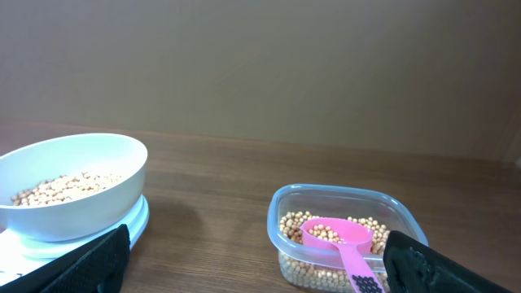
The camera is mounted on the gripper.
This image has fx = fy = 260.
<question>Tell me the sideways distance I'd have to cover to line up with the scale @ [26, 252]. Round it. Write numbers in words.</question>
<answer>Left twenty-four centimetres.</answer>
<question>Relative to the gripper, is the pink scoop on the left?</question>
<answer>No.</answer>
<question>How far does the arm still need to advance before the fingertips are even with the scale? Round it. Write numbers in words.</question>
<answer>Thirteen centimetres.</answer>
